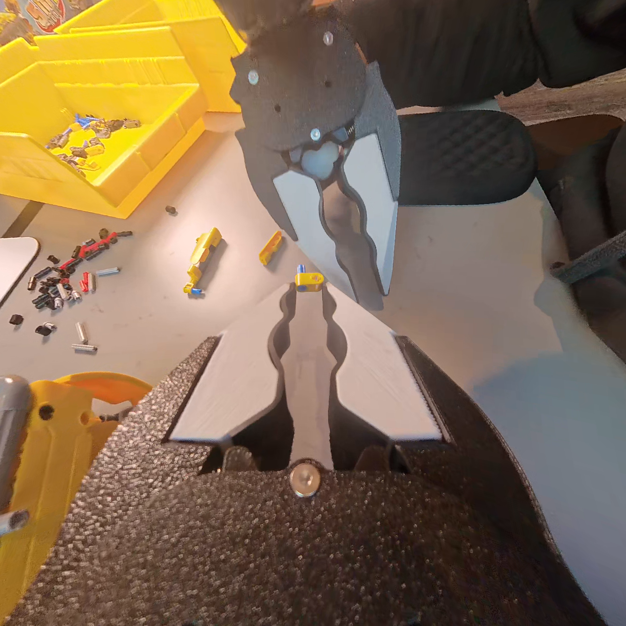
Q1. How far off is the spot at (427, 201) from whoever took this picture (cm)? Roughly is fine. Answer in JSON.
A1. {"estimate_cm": 25}

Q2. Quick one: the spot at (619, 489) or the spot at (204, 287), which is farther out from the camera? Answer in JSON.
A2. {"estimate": "spot at (204, 287)"}

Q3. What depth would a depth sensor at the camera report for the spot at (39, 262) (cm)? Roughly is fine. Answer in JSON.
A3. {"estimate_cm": 30}

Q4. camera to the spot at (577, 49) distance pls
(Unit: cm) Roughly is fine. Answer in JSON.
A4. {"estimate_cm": 24}

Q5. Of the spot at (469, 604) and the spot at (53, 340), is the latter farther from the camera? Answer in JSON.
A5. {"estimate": true}

